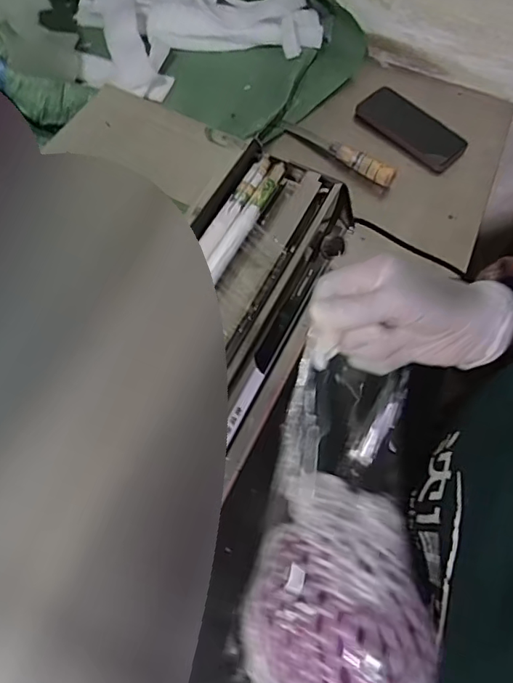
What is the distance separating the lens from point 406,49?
2.615 feet

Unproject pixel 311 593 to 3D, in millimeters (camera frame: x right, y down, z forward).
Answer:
(30, 134, 296)

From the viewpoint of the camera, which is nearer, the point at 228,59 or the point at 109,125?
the point at 109,125

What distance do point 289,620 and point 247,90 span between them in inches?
26.99

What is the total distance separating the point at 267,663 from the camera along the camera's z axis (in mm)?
304

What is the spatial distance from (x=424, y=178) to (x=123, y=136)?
41.8 cm

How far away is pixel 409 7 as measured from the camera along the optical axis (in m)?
0.745

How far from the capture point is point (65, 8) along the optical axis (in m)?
0.804

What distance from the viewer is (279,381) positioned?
474 mm

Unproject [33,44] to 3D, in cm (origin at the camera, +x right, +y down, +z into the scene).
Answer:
(-33.6, -44.7, 75.1)

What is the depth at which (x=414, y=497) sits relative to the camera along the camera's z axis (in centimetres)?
38.6

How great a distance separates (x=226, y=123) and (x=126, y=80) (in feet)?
0.527

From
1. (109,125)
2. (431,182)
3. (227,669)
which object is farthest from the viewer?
(431,182)

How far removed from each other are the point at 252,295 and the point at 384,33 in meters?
0.612

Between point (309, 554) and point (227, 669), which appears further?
point (227, 669)

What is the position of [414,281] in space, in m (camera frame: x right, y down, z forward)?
(0.104, -0.040, 0.343)

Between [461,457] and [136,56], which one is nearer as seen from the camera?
[461,457]

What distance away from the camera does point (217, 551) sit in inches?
16.32

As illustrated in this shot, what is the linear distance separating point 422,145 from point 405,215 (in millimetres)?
108

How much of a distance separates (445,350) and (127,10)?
71.9 centimetres

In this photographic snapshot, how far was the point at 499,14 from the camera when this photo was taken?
703 millimetres

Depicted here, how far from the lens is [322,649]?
28.5 cm

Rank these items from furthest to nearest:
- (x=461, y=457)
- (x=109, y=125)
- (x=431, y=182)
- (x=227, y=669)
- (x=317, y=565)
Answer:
(x=431, y=182), (x=109, y=125), (x=227, y=669), (x=461, y=457), (x=317, y=565)
